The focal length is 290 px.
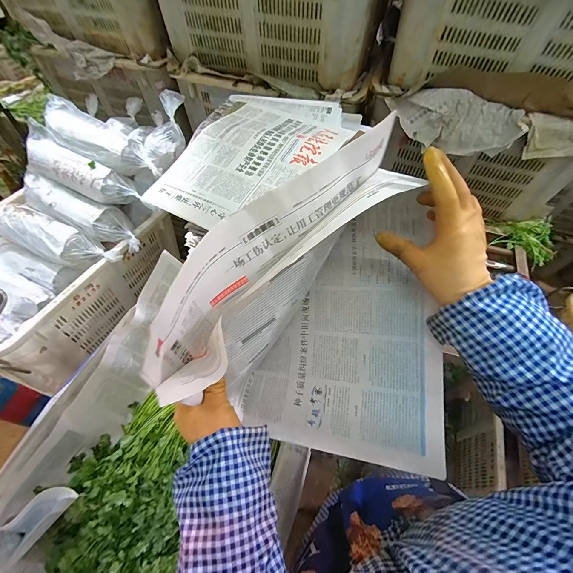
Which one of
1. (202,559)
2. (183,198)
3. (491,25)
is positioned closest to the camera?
(202,559)

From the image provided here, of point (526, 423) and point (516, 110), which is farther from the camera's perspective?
point (516, 110)

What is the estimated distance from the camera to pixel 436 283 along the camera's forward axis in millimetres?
330

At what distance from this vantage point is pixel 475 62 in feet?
2.325

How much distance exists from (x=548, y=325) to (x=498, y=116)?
0.715m

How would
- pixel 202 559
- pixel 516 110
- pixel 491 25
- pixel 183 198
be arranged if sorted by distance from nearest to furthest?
pixel 202 559 → pixel 183 198 → pixel 491 25 → pixel 516 110

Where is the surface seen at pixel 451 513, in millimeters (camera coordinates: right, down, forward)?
(157, 216, 273)

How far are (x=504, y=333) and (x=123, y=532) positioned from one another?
58.0 centimetres

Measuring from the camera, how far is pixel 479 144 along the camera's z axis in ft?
2.536

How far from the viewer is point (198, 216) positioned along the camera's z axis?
0.506 metres

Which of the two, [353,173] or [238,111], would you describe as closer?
[353,173]

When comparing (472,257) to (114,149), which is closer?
(472,257)

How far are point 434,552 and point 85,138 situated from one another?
1117 mm

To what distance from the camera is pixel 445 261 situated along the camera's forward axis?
1.038ft

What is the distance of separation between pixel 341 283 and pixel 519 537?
1.002ft

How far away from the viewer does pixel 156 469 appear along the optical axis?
1.630 ft

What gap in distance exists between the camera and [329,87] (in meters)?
0.832

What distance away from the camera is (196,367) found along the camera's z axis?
0.283 meters

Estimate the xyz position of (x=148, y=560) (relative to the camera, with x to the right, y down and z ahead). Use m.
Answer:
(-0.197, 0.392, 0.410)

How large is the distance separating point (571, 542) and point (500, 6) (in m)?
0.936

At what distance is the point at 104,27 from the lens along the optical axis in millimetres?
957

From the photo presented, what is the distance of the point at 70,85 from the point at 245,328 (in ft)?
4.807

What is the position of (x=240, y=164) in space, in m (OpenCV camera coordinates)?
(-0.089, -0.235, 0.554)
